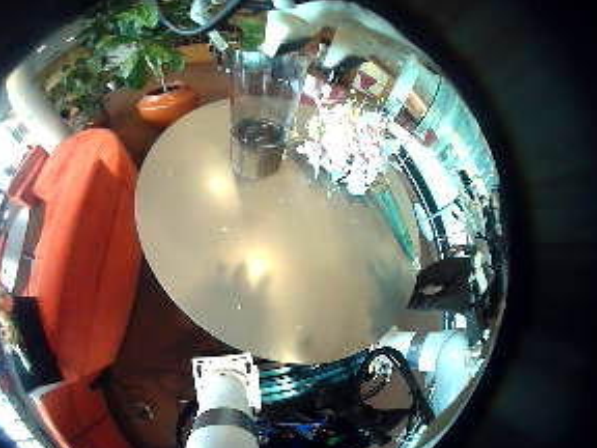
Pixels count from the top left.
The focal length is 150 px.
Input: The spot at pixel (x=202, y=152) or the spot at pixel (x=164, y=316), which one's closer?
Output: The spot at pixel (x=202, y=152)
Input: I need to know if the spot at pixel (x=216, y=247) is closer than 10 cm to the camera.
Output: Nope
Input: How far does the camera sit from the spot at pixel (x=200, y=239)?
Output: 24.1 cm
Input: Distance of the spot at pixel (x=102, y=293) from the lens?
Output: 25.8 cm
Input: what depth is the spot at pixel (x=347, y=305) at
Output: 30.7 cm
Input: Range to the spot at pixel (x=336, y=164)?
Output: 41.4 cm
